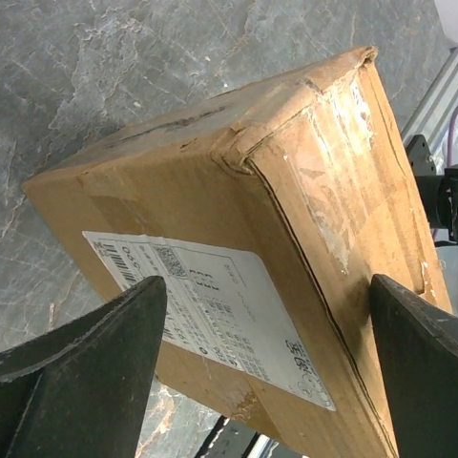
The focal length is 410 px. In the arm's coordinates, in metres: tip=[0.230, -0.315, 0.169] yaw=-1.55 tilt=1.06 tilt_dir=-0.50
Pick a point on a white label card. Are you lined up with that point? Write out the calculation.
White label card: pixel (229, 322)
Going straight down, the gripper lands at: (265, 281)
Gap right in the image ≈ -0.004 m
Gap up in the image ≈ -0.017 m
Image right, in the arm's axes = (cos(yaw), sin(yaw)) = (cos(-1.55), sin(-1.55)) = (0.021, -1.000)
Image up, in the arm's axes = (-sin(yaw), cos(yaw)) = (1.000, 0.021)
Move = gap right × image right + gap up × image up = -0.004 × (0.021, -1.000) + (-0.017) × (1.000, 0.021) = (-0.017, 0.004) m
Target = tip + move = (0.230, -0.315) + (-0.017, 0.004) = (0.213, -0.311) m
Distance to move = √((-0.017)² + 0.004²) = 0.017 m
Lined up (within 0.02 m)? 0.017 < 0.02, so yes
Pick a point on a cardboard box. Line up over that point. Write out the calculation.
Cardboard box: pixel (245, 197)
Going straight down, the gripper lands at: (265, 281)
Gap right in the image ≈ -0.029 m
Gap up in the image ≈ 0.028 m
Image right, in the arm's axes = (cos(yaw), sin(yaw)) = (cos(-1.55), sin(-1.55)) = (0.021, -1.000)
Image up, in the arm's axes = (-sin(yaw), cos(yaw)) = (1.000, 0.021)
Move = gap right × image right + gap up × image up = -0.029 × (0.021, -1.000) + 0.028 × (1.000, 0.021) = (0.027, 0.030) m
Target = tip + move = (0.230, -0.315) + (0.027, 0.030) = (0.257, -0.285) m
Distance to move = √(0.027² + 0.030²) = 0.040 m
Lined up to begin with (within 0.02 m)? 0.040 ≥ 0.02, so no
